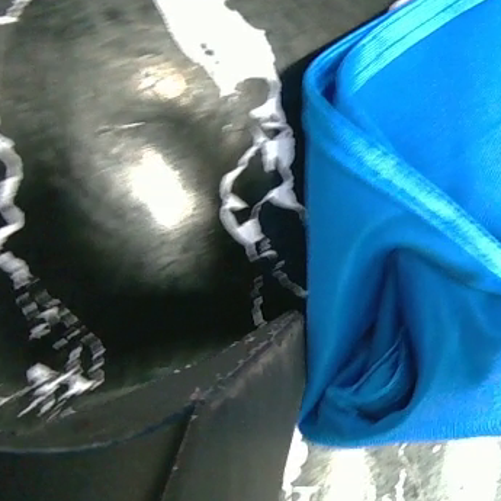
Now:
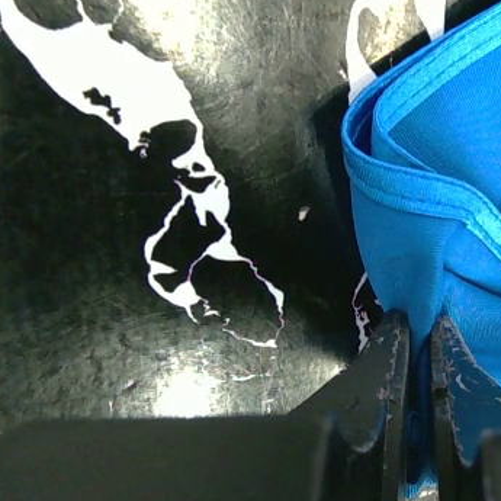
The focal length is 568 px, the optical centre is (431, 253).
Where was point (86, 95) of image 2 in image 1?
[201, 46]
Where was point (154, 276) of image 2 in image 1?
[229, 209]
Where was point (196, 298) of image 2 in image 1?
[259, 236]
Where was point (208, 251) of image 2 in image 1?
[272, 194]
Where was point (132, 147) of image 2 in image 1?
[227, 93]
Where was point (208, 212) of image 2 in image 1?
[276, 159]
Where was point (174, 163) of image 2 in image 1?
[256, 112]
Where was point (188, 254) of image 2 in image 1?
[257, 194]
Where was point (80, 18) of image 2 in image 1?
out of view
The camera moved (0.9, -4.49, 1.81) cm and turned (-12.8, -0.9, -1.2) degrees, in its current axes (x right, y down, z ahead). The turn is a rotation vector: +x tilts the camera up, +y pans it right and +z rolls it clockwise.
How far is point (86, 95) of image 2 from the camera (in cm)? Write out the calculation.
Same point in image 1: (201, 46)
Lens distortion: too large to triangulate
Depth ≈ 8.9 cm
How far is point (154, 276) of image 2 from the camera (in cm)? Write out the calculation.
Same point in image 1: (229, 209)
Lens distortion: small
Corrected for the turn = (229, 209) rotated by (12.8, 0.9, 1.2) degrees = (233, 73)
Shift in y = 73 - 276 = -203 px
Pixels from centre = 73 - 253 = -180 px
Depth = (focal length × move down - pixels from centre × move ahead) / shift = (568 × (-4.49) - (-180) × 1.81) / (-203) = (-2550.32 - (-325.8)) / (-203) = -2224.52 / (-203) = 11.0 cm
